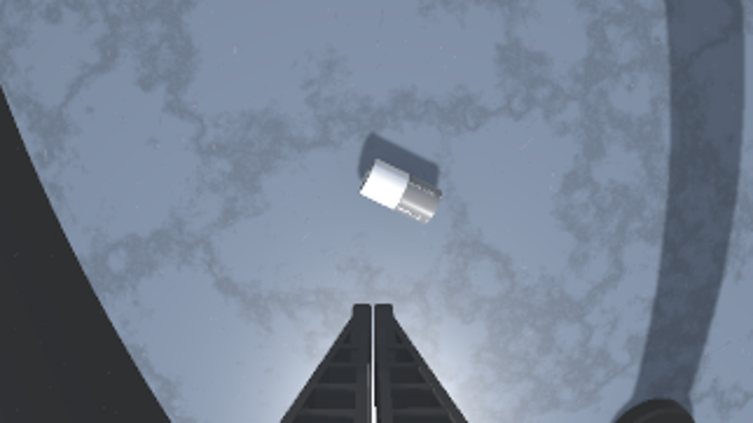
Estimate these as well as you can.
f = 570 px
end effector advance needed to reach the battery = 23 centimetres
wrist-cam vertical offset from the gripper axis to the spot at [634, 36] = 10 centimetres up
the spot at [438, 94] above/below tool axis (wrist cam) = 5 centimetres up
lateral correction for the battery = 2 centimetres right
the spot at [438, 94] offset left or right of the gripper = 5 centimetres right
lateral correction for the spot at [634, 36] = Right
the spot at [258, 300] L/R of the gripper = Left
the spot at [258, 300] camera range = 41 centimetres
